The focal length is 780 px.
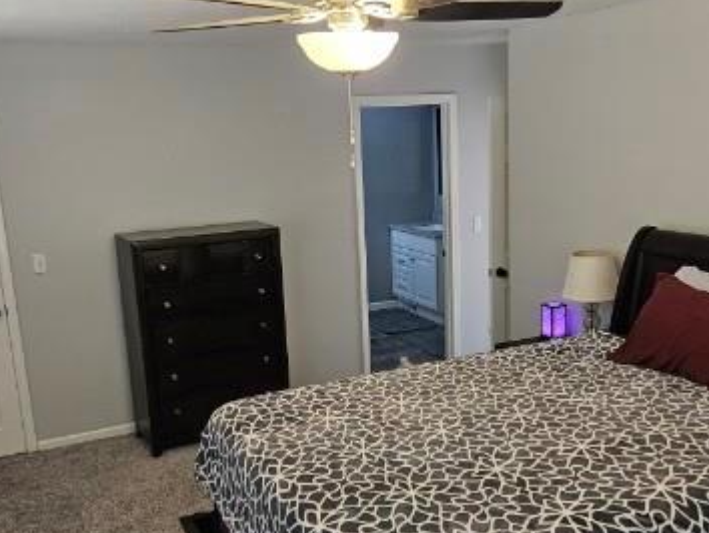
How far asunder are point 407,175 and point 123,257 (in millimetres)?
3707

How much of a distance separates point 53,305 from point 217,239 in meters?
1.04

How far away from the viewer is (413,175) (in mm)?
7593

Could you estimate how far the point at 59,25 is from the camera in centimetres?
359

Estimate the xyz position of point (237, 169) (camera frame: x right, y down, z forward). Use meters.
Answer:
(-0.72, -0.59, 4.84)

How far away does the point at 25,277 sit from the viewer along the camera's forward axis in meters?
4.42

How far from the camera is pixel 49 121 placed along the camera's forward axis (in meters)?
4.36

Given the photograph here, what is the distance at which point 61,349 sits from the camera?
14.9 feet

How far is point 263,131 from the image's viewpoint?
4.88 metres

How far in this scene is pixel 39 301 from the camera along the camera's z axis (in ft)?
14.7

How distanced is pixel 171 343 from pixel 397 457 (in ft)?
7.77

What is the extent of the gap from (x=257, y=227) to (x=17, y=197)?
1.32 m

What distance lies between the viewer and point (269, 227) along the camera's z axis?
4.53 metres

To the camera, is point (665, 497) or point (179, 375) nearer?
point (665, 497)

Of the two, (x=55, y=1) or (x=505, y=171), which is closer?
(x=55, y=1)

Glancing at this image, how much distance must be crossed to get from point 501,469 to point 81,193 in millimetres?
3188

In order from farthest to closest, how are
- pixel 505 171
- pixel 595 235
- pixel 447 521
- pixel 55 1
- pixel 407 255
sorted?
pixel 407 255, pixel 505 171, pixel 595 235, pixel 55 1, pixel 447 521

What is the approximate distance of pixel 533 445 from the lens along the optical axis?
7.59 ft

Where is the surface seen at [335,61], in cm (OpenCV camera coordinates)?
(-5, -55, 213)

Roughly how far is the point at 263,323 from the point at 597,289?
1897 mm

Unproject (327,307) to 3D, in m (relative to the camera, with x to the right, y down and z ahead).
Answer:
(-0.18, 0.28, 5.23)

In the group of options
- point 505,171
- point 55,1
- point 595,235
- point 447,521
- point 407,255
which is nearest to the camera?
point 447,521

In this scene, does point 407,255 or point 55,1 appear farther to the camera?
point 407,255
